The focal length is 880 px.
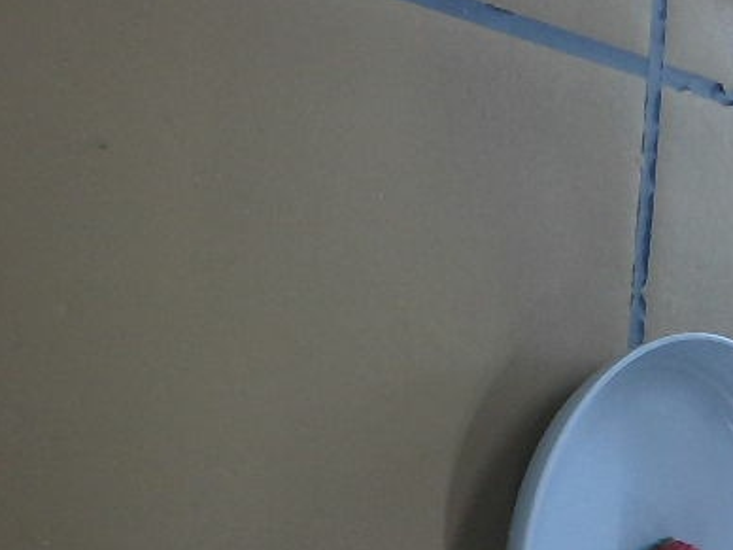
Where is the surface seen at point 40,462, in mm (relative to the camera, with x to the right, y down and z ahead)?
(-100, 57, 265)

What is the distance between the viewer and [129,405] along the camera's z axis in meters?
0.280

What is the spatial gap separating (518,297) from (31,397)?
20.0 cm

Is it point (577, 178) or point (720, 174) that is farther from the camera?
point (720, 174)

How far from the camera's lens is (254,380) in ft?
1.000

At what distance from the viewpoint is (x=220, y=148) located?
296 mm

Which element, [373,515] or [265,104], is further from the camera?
[373,515]

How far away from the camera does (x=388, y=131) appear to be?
33.5 centimetres

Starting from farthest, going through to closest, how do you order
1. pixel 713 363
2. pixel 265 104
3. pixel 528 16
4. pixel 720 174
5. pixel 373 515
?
pixel 720 174, pixel 713 363, pixel 528 16, pixel 373 515, pixel 265 104

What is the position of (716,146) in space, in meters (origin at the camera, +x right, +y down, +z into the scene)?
(0.171, -0.063, 0.443)

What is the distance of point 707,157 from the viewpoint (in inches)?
17.31

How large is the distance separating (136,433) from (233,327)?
0.156 ft

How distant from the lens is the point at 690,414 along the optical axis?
423 mm

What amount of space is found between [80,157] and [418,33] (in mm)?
144

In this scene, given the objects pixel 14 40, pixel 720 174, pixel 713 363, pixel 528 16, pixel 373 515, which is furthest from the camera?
pixel 720 174

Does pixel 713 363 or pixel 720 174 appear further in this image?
pixel 720 174

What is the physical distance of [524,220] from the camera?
0.374 m

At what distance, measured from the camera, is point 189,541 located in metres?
0.293

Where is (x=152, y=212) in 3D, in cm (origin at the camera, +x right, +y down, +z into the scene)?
(-7.0, -2.0, 28.3)

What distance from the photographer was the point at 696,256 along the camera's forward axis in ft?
1.428

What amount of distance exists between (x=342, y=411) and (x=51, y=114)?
147mm

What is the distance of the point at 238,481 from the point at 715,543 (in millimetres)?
252

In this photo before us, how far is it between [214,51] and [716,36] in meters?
0.271
